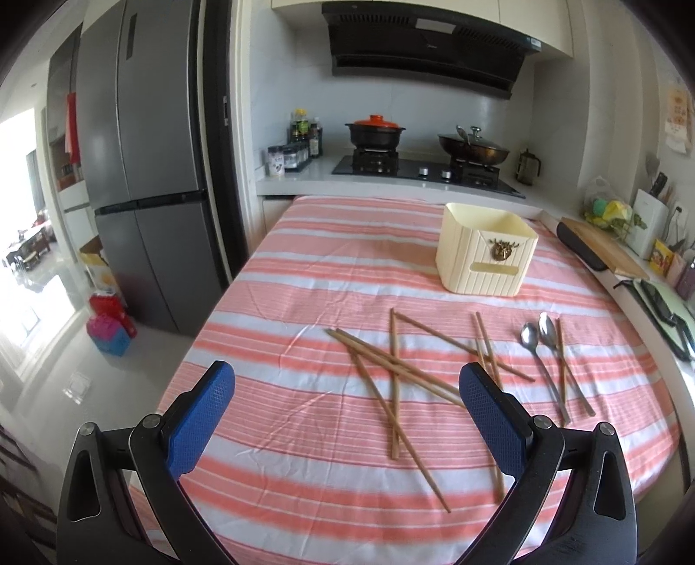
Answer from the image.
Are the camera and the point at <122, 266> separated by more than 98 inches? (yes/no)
no
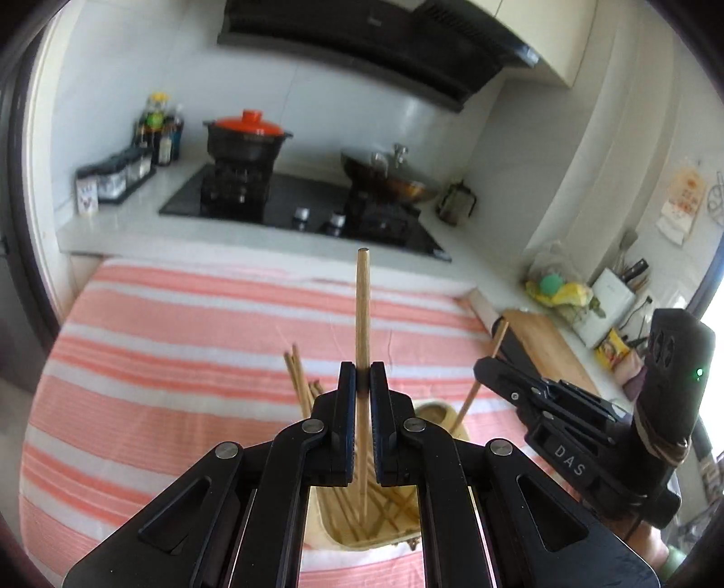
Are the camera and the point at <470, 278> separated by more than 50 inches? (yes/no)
no
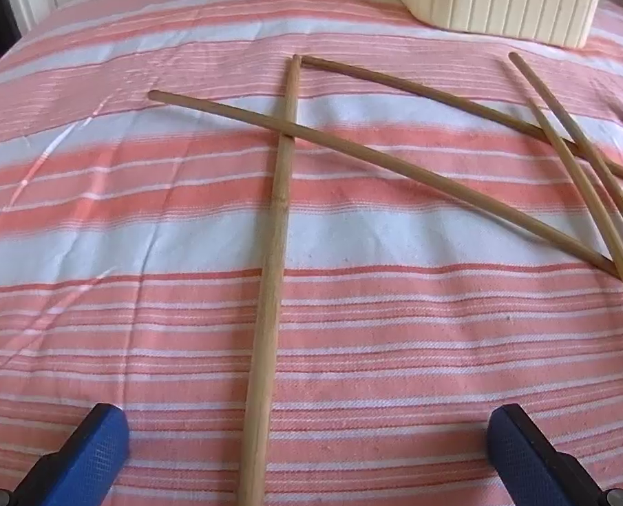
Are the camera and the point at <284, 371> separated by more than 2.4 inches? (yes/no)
yes
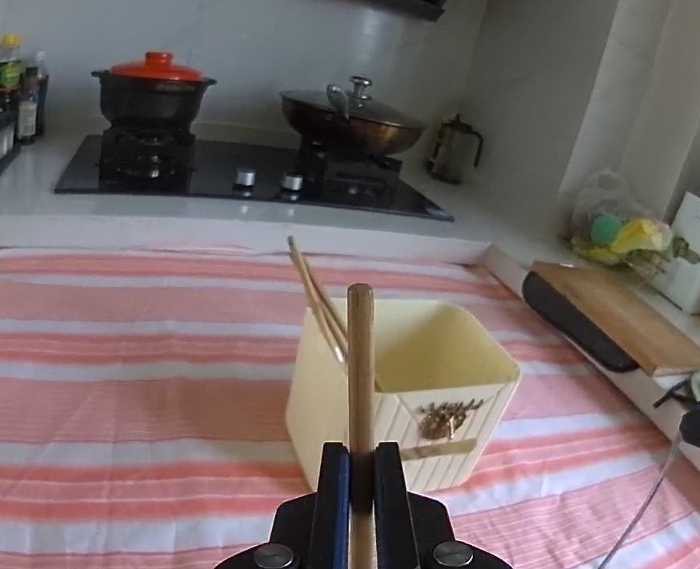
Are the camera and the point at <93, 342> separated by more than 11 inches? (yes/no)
yes
